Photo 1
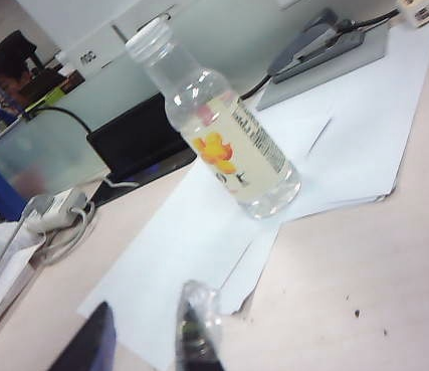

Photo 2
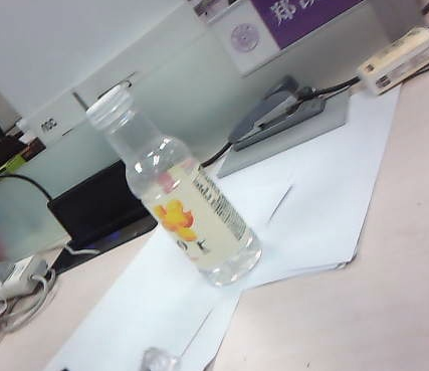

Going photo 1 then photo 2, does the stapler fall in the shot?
Yes
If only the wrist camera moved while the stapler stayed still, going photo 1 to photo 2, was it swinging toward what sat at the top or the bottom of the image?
The top
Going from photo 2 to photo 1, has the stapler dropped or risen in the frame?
Risen
